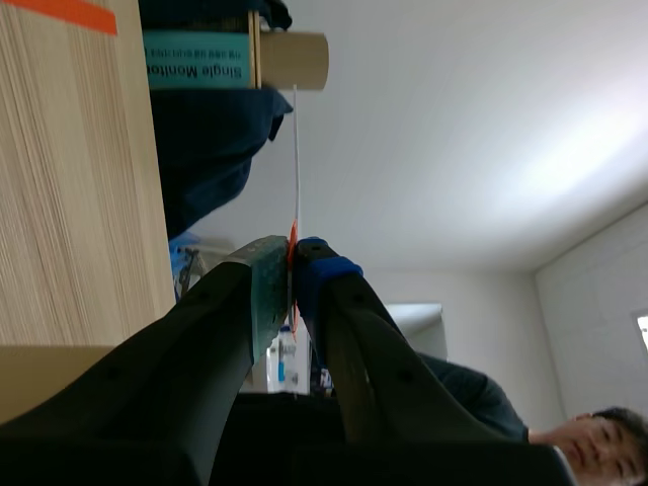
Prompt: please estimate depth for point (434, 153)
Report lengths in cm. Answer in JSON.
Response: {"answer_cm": 139.8}

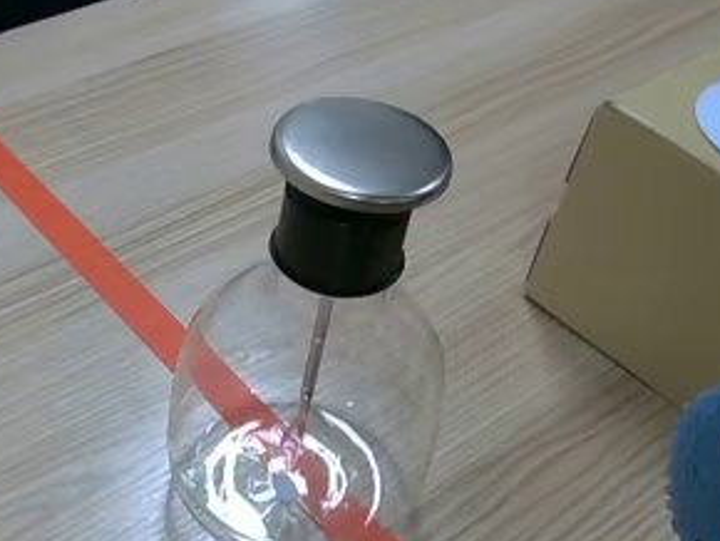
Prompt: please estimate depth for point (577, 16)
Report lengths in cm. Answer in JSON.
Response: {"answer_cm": 67.7}

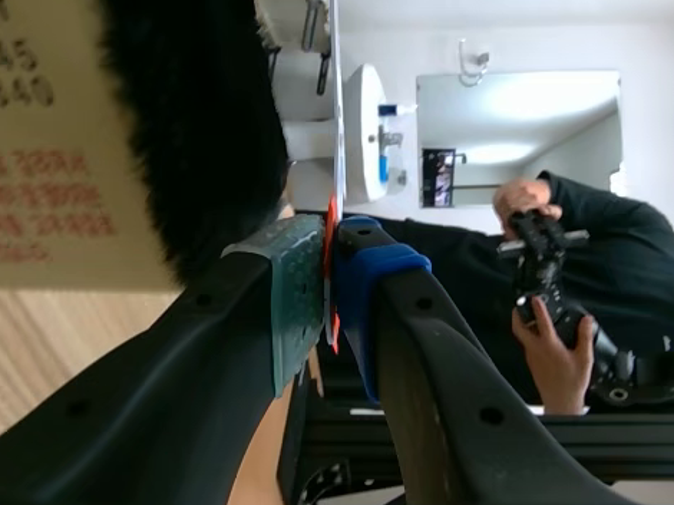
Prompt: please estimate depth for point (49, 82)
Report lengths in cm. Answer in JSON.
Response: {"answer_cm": 11.4}

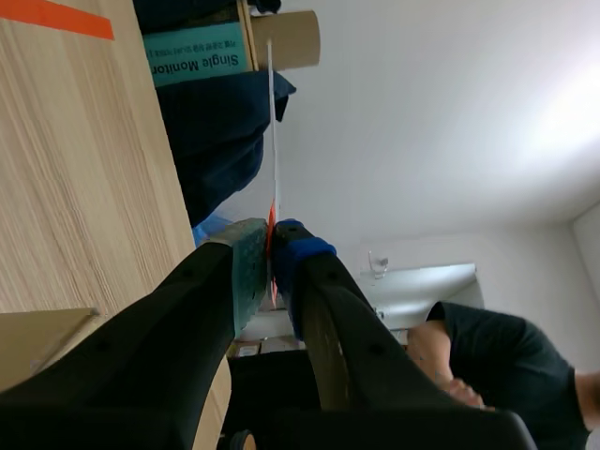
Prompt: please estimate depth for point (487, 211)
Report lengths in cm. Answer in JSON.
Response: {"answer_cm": 210.1}

